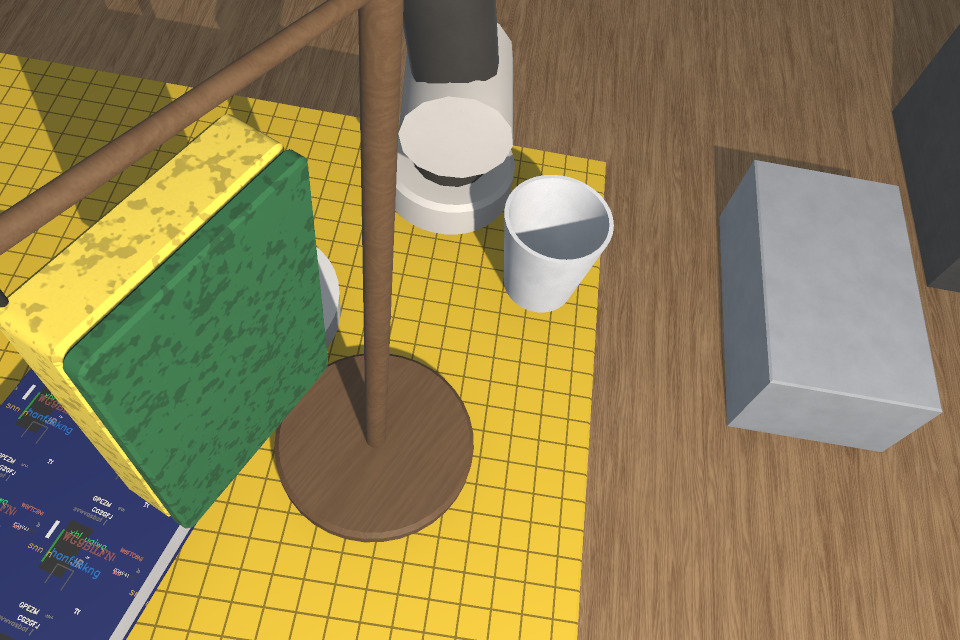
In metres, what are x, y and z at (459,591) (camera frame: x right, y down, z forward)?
(-0.012, 0.163, 0.476)

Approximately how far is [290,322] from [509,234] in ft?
0.99

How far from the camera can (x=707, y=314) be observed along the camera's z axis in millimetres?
1720

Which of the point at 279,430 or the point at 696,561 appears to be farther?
the point at 696,561

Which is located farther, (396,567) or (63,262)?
(396,567)

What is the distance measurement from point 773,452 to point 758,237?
0.43 meters

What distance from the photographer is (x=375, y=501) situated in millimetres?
483

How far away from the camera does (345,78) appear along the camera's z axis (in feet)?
6.41

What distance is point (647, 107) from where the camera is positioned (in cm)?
202.7

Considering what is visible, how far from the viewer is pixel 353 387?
520mm

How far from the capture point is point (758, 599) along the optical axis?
1.42m

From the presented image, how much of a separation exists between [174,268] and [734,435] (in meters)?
1.54

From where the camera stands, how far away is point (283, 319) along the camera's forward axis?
0.740 ft

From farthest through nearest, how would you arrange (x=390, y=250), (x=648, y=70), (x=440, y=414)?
1. (x=648, y=70)
2. (x=440, y=414)
3. (x=390, y=250)

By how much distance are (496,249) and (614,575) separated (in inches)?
38.44

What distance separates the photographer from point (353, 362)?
529mm

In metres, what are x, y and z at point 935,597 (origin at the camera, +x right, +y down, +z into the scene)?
(0.840, 0.512, 1.458)
